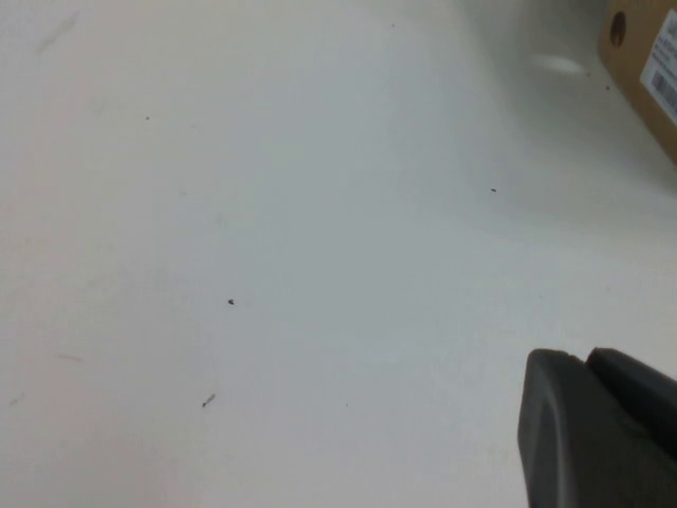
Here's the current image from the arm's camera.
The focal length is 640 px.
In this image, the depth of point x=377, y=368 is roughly 0.26 metres.
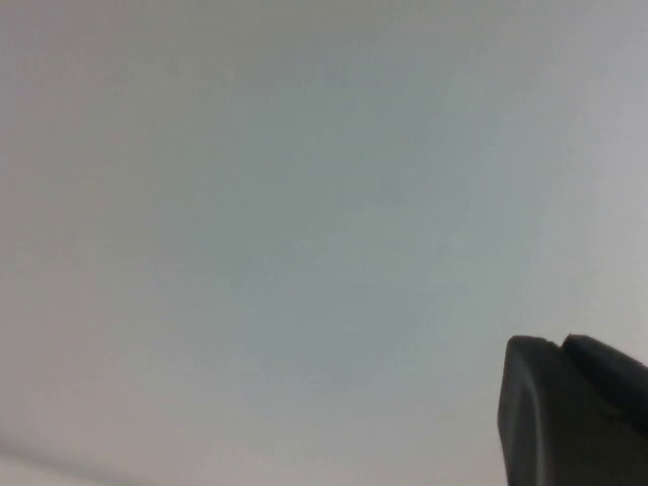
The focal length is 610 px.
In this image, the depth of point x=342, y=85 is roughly 0.34 metres.
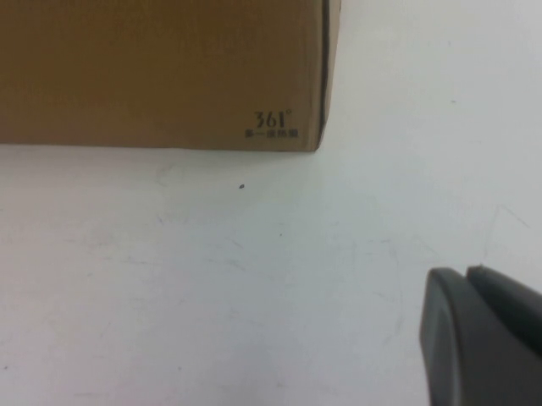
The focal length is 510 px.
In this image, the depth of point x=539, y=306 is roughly 0.09 metres.
